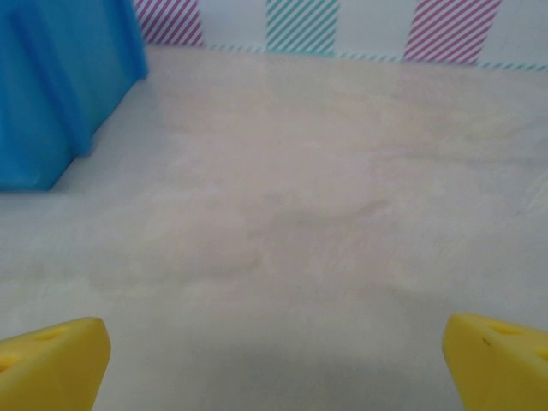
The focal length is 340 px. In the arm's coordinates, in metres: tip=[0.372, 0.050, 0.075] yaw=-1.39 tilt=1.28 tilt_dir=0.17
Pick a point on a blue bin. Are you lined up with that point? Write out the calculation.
Blue bin: at (73, 53)
Spot straight below the gripper: (273, 408)
Offset right in the picture ~ -0.142 m
Offset up in the picture ~ 0.206 m
Picture right, in the arm's axes = (cos(yaw), sin(yaw)) = (cos(-1.39), sin(-1.39)) = (0.180, -0.984)
Picture up, in the arm's axes = (-sin(yaw), cos(yaw)) = (0.984, 0.180)
Move = offset right * picture right + offset up * picture up = -0.142 * (0.180, -0.984) + 0.206 * (0.984, 0.180) = (0.177, 0.177) m
Target = tip + move = (0.372, 0.050) + (0.177, 0.177) = (0.549, 0.227) m
Distance to move = sqrt(0.177**2 + 0.177**2) = 0.250 m
Lined up (within 0.02 m)? 0.250 >= 0.02, so no
